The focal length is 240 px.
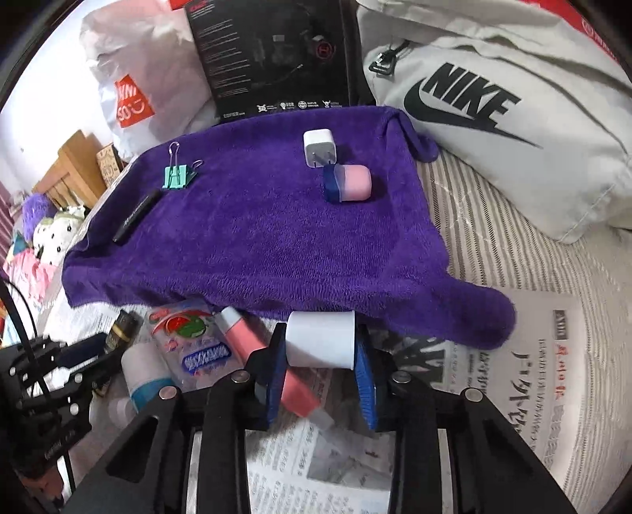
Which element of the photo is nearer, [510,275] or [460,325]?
[460,325]

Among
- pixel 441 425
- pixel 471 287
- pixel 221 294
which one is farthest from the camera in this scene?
pixel 221 294

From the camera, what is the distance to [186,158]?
24.9 cm

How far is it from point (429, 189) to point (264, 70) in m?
0.264

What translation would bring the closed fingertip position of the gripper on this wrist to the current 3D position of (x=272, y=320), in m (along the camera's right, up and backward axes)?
(-0.030, 0.007, -0.009)

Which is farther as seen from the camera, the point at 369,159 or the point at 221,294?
the point at 369,159

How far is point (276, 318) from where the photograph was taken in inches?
5.26

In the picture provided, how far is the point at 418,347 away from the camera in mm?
119

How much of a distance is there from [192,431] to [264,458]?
56 millimetres

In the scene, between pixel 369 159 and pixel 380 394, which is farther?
pixel 369 159

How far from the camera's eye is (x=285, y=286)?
10.8 centimetres

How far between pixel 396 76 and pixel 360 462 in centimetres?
32.5

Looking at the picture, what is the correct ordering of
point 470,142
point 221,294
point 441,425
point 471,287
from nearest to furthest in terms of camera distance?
point 441,425, point 471,287, point 221,294, point 470,142

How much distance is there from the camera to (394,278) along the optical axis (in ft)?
0.334

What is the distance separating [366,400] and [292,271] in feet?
0.307

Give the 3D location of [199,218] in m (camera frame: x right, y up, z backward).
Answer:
(-0.107, 0.045, -0.192)

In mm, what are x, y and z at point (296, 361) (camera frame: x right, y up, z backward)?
(-11, -42, -105)

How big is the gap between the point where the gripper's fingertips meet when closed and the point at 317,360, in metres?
0.026

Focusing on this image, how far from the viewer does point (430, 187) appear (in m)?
0.186

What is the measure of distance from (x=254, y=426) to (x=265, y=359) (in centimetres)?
2.8

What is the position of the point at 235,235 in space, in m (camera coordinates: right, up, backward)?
(-0.065, 0.026, -0.174)

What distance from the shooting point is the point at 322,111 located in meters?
0.211

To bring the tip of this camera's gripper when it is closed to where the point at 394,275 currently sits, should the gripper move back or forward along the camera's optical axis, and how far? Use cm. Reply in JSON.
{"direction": "back", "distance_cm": 2.5}

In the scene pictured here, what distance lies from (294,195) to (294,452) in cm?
17.9

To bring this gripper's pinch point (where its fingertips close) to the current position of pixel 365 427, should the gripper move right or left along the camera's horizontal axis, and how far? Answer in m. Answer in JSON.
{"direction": "right", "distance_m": 0.021}

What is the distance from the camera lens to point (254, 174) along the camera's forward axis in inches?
8.40

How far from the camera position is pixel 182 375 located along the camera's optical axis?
0.299 feet
